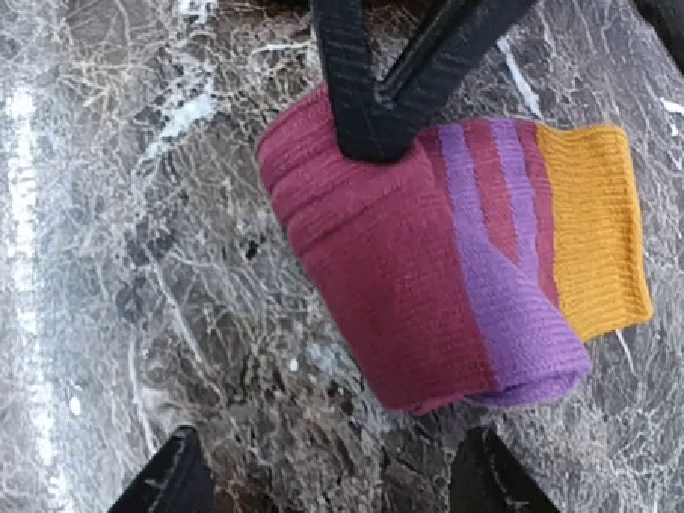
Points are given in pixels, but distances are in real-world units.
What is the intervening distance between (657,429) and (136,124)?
0.233m

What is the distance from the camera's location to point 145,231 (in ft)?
0.456

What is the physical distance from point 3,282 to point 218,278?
6.3cm

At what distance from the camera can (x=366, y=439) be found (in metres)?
0.150

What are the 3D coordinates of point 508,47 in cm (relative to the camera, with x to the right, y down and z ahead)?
(6.6, -8.3, 18.7)

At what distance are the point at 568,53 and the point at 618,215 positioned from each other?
0.266 feet

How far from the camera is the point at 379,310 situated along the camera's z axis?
0.406 feet

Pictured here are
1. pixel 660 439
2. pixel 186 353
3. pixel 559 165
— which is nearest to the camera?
pixel 186 353

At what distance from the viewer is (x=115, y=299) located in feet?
0.439

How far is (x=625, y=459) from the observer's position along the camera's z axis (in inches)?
7.10

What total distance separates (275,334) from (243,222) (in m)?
0.034

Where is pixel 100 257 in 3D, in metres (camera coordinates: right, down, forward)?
(-0.068, 0.000, 0.134)

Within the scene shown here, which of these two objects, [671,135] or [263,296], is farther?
[671,135]

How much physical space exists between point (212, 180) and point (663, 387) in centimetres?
20.0

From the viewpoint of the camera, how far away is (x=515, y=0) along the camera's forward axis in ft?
0.315

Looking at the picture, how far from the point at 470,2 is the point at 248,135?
77 millimetres

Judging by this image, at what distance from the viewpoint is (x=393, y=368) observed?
0.409 feet

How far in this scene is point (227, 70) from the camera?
152mm

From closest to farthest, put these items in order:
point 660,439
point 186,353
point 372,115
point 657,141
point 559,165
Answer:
point 372,115, point 186,353, point 559,165, point 660,439, point 657,141

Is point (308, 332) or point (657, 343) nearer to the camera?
point (308, 332)

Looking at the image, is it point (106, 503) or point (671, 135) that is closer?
point (106, 503)

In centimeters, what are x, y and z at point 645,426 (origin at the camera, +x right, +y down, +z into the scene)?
(12.9, 7.0, 18.5)

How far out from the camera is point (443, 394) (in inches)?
4.69
